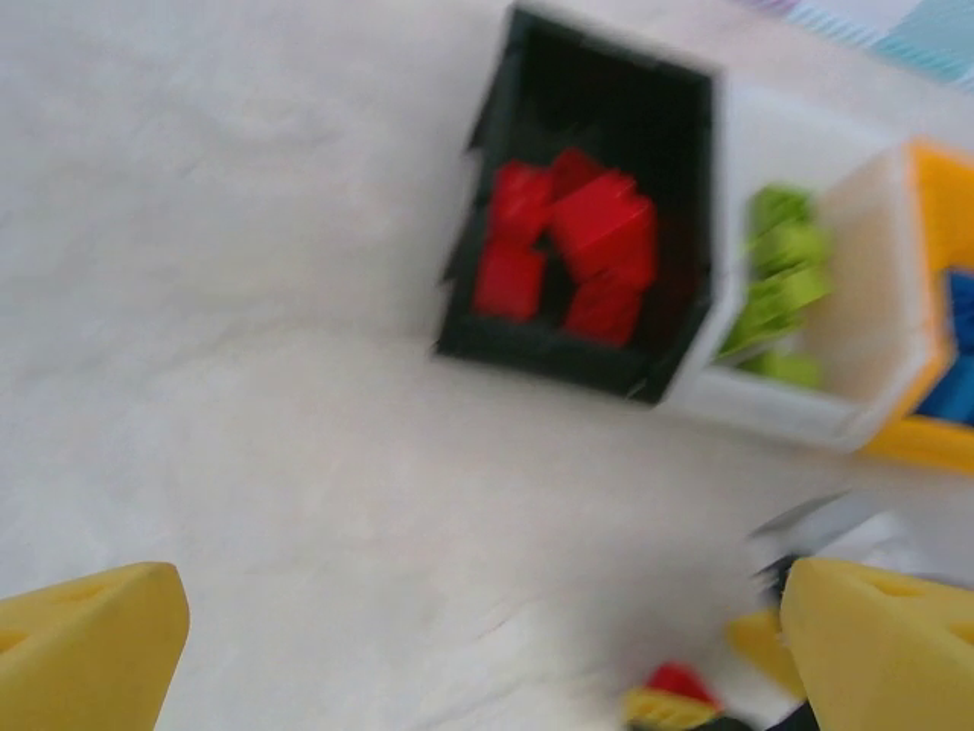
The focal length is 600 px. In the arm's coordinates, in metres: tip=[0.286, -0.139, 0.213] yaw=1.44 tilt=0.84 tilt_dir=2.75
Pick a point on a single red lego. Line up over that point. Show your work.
Single red lego: at (681, 679)
Spot straight below the gripper: (361, 586)
Gap right in the image ≈ 0.147 m
Gap up in the image ≈ -0.042 m
Image right, in the arm's axes = (cos(yaw), sin(yaw)) = (cos(1.44), sin(1.44)) = (0.130, 0.991)
Image up, in the arm's axes = (-sin(yaw), cos(yaw)) = (-0.991, 0.130)
Move = gap right * image right + gap up * image up = 0.147 * (0.130, 0.991) + (-0.042) * (-0.991, 0.130) = (0.061, 0.140) m
Target = tip + move = (0.286, -0.139) + (0.061, 0.140) = (0.347, 0.001) m
Length of the move = sqrt(0.061^2 + 0.140^2) = 0.153 m
Lined up to begin with (within 0.02 m)? 0.153 >= 0.02, so no
